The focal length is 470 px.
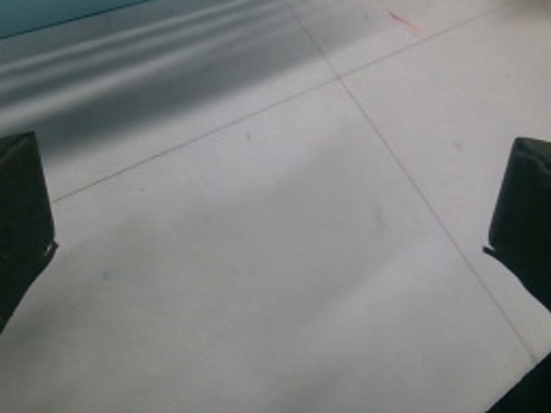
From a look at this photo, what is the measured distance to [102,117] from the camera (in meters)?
0.133

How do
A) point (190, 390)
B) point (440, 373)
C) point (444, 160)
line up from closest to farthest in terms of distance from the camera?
point (190, 390), point (440, 373), point (444, 160)

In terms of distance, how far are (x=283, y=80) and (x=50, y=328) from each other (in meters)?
0.102

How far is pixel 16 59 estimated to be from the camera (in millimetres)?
131

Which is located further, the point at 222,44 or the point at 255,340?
the point at 222,44

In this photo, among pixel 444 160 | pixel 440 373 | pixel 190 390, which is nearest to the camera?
pixel 190 390

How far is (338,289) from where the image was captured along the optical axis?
136 mm

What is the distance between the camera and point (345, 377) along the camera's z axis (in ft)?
0.420

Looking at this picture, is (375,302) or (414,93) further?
(414,93)

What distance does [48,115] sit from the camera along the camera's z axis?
0.420 ft

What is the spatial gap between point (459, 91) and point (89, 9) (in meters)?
0.133

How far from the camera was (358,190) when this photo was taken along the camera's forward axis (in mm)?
149

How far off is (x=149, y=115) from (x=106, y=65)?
21 millimetres

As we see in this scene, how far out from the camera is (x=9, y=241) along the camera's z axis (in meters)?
0.072

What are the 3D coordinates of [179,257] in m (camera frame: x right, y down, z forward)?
(-0.026, 0.014, 0.125)

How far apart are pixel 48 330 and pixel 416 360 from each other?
0.099 metres

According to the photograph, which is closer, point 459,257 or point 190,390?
point 190,390

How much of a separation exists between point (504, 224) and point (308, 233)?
0.059 m

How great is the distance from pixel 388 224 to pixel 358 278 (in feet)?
0.069

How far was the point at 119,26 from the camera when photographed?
0.145 metres

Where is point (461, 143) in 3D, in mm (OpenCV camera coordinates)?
(65, -22, 169)

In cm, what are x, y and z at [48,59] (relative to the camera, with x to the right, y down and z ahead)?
(-6.8, -4.4, 13.4)

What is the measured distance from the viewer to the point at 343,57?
0.548 ft
